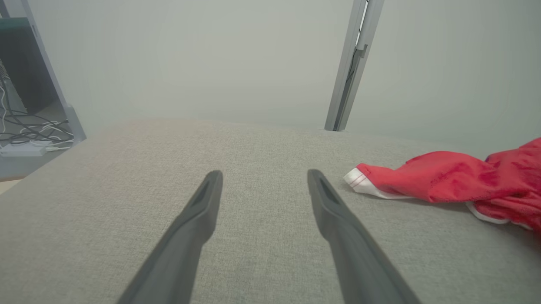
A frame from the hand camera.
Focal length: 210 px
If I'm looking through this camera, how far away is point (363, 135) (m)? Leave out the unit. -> 0.427
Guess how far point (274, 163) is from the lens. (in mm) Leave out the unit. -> 308
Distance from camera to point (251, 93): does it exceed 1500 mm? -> Nope
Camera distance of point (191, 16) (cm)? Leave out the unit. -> 58.6
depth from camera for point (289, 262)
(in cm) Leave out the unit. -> 18.8
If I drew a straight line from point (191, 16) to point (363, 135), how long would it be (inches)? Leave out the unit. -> 22.1
